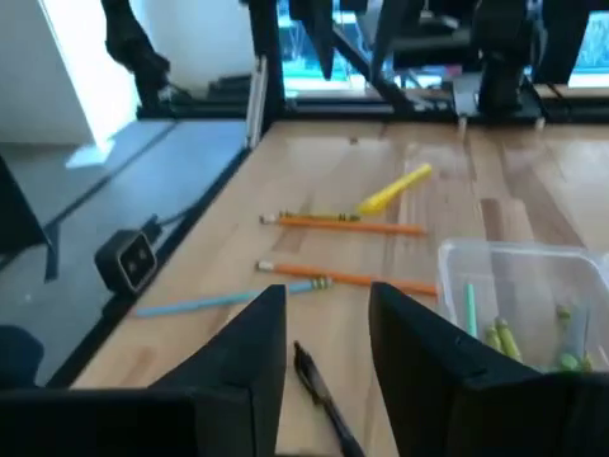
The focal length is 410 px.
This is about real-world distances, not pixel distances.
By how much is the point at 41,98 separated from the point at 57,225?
126.1 centimetres

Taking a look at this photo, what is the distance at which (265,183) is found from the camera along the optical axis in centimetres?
54.4

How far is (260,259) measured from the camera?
0.416 meters

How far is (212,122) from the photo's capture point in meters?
0.760

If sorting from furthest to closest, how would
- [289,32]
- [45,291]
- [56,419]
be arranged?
[45,291] > [289,32] > [56,419]

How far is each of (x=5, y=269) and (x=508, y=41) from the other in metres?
1.960

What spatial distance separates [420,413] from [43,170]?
2.938 meters

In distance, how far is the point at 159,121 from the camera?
0.788 metres

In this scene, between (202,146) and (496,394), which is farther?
(202,146)

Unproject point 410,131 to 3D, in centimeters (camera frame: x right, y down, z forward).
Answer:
(16.3, -15.0, 64.4)

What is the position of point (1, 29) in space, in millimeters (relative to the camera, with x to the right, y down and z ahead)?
(-1860, -1219, 2433)

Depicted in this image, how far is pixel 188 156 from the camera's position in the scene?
8.017 feet

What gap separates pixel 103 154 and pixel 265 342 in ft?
9.443

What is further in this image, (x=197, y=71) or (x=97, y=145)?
(x=197, y=71)

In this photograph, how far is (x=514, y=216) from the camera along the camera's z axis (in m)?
0.446

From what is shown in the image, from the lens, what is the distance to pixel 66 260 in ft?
5.588

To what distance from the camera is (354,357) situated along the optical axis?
1.032ft

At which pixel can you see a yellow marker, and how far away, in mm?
[393, 191], 495 mm
